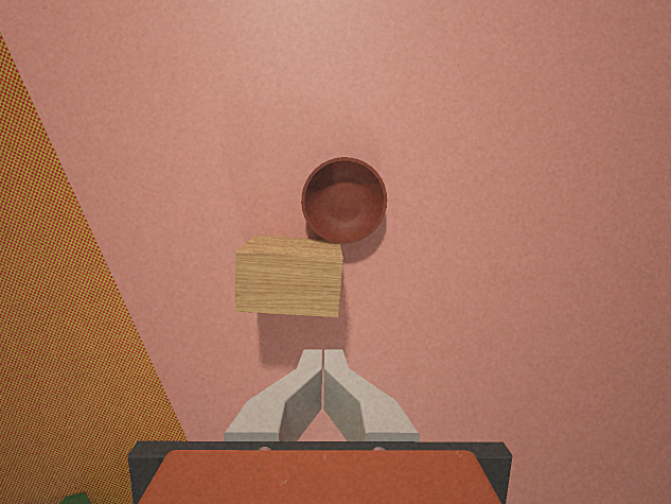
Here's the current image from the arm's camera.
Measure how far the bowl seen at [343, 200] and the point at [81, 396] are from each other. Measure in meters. 1.558 meters
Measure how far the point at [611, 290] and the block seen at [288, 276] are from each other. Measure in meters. 0.332 meters
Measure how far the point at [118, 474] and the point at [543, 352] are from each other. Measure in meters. 1.763 meters
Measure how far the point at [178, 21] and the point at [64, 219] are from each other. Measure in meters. 1.188 meters
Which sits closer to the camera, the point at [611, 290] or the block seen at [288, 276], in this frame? The block seen at [288, 276]
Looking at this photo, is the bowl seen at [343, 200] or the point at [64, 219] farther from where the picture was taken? The point at [64, 219]
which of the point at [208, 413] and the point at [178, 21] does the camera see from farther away The point at [208, 413]
